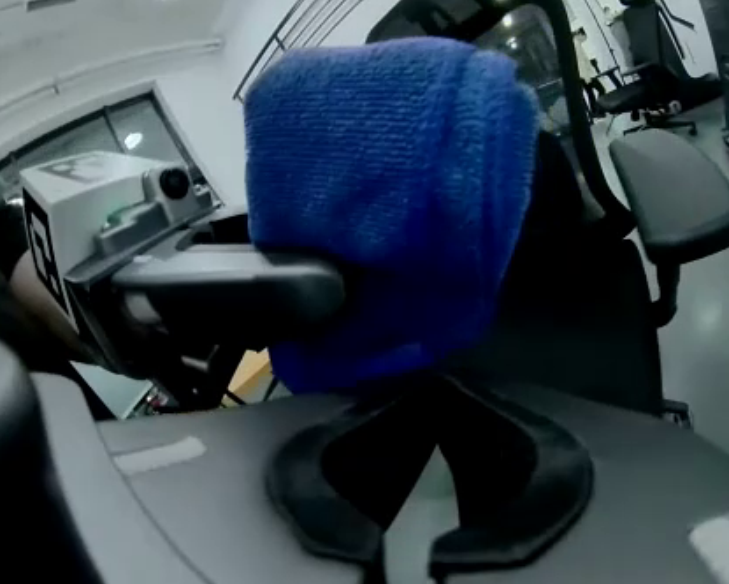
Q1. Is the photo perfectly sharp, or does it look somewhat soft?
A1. Somewhat soft

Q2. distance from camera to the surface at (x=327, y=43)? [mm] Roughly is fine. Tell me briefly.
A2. From the lens, the surface at (x=327, y=43) is about 2813mm away.

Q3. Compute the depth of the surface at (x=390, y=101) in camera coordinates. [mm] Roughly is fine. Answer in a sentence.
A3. The distance from the camera to the surface at (x=390, y=101) is 71mm.

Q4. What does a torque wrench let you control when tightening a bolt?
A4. How much turning force is applied

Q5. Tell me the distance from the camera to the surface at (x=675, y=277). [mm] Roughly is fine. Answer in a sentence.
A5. Seen from the camera, the surface at (x=675, y=277) lies at a depth of 223mm.

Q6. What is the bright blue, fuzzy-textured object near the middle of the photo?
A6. A folded cloth or towel

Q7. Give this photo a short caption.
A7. Gripper holding up a blue cloth in an office

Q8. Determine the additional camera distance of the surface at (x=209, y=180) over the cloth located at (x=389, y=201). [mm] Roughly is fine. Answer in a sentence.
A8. The depth gap between the cloth located at (x=389, y=201) and the farther surface at (x=209, y=180) is 3938mm.

